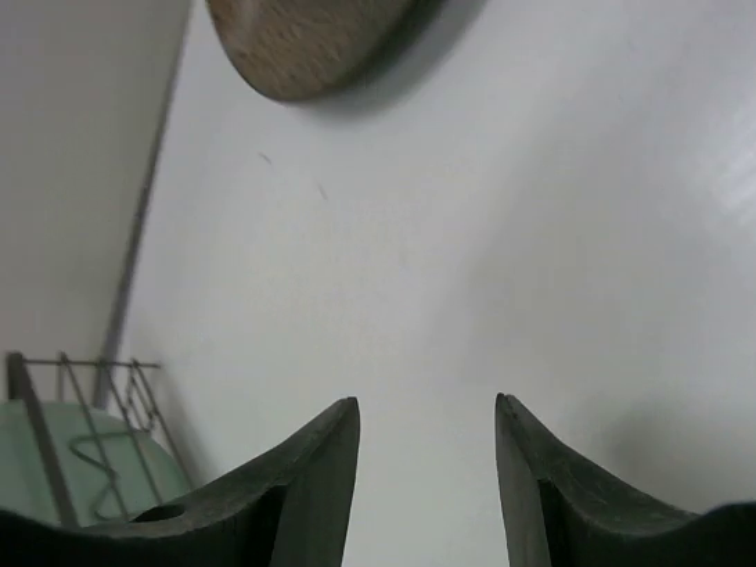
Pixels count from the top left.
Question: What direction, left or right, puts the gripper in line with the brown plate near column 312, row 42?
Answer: Left

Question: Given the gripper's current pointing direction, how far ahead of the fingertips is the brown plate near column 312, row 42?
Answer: 19.5 cm

